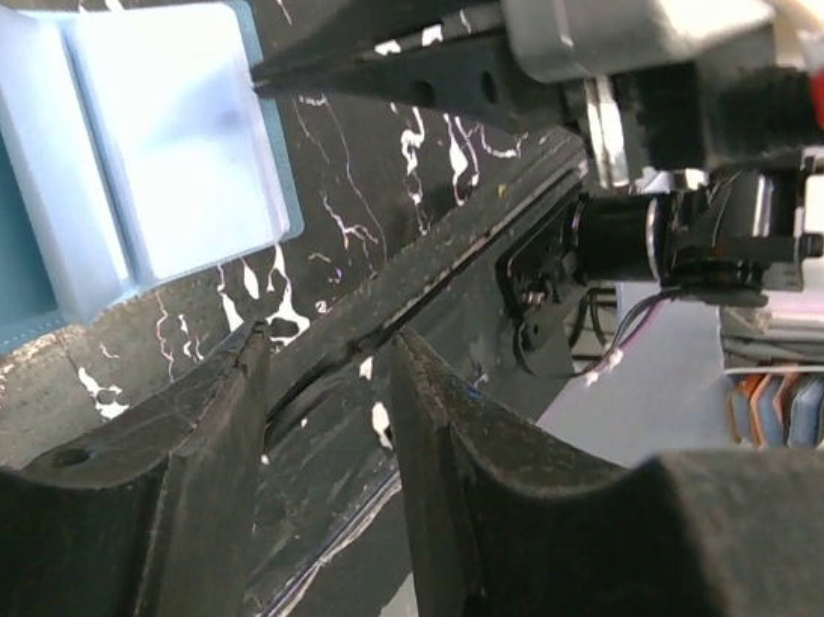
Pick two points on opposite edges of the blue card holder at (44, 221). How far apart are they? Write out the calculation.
True span ≈ 9.8 cm
Edge pixels: (15, 13), (127, 298)
Span in the image = sqrt((127 - 15)^2 + (298 - 13)^2) = 306 px
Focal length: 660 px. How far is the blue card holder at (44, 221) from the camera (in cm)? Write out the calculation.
Distance from the camera = focal length * true span / span in the image = 660 * 9.8 / 306 = 21.1 cm
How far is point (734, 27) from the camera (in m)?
0.081
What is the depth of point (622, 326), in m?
0.513
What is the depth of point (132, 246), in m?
0.233
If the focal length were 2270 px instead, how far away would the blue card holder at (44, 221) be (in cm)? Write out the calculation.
Distance from the camera = focal length * true span / span in the image = 2270 * 9.8 / 306 = 72.7 cm
